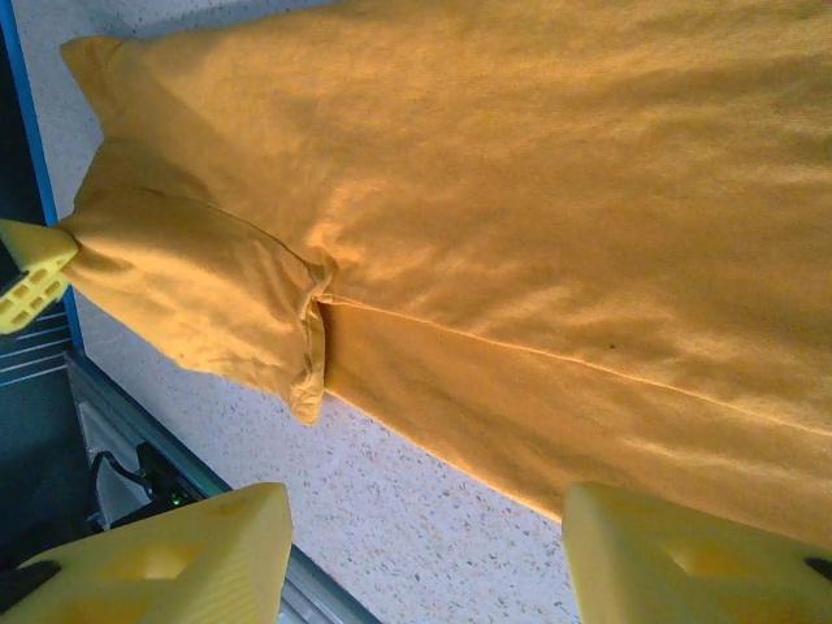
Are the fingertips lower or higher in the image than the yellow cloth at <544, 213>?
lower

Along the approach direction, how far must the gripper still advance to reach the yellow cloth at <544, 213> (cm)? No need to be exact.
approximately 11 cm

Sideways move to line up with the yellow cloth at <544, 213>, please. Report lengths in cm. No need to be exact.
right 4 cm

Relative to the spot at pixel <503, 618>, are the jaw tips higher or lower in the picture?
higher

